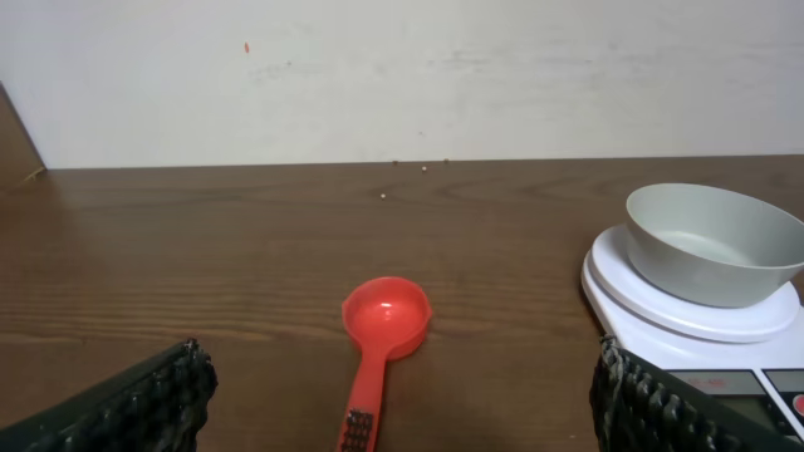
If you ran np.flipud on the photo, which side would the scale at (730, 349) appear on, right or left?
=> right
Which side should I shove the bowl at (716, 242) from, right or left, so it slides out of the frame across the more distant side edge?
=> right
